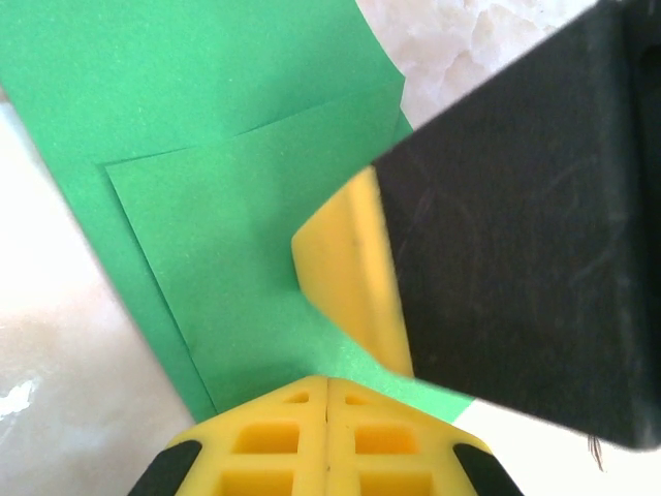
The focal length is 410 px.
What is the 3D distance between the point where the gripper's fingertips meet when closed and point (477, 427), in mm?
52

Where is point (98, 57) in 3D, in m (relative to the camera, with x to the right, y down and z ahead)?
(-0.048, -0.042, 0.087)

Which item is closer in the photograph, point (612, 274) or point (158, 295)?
point (612, 274)

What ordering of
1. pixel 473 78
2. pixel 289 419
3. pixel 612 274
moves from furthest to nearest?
pixel 473 78 > pixel 289 419 > pixel 612 274

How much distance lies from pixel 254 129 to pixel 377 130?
37 millimetres

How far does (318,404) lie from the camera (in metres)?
0.077

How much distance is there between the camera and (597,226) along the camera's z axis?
0.148ft

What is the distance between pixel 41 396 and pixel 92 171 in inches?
1.74

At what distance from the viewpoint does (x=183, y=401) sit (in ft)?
0.275

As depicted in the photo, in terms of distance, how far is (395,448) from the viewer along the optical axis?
0.239ft

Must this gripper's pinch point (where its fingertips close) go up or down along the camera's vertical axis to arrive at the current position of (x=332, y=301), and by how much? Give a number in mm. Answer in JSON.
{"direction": "up", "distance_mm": 24}

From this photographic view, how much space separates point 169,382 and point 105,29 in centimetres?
7.8

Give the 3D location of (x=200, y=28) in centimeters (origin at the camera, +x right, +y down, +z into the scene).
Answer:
(-3.0, -5.5, 9.9)

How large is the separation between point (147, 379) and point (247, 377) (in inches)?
0.81

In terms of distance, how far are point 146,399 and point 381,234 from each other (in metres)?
0.058

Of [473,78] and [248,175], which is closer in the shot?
[248,175]

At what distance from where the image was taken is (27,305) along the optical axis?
75 millimetres

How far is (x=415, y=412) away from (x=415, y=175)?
0.145ft

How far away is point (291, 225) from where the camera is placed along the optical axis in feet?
0.331

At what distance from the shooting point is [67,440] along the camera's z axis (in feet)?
0.243

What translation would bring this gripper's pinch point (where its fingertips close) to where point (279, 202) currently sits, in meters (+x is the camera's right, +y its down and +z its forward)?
(-0.012, -0.046, 0.007)

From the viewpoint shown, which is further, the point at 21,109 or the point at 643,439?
the point at 21,109

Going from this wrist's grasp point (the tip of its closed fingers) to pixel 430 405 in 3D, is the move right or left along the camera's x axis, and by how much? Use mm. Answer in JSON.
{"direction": "right", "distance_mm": 28}

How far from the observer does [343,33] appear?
0.389 feet

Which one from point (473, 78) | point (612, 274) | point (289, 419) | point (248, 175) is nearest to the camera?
point (612, 274)

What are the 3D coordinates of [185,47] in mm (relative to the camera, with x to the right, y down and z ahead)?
(-33, -49, 96)

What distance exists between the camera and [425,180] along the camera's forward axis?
5.5 centimetres
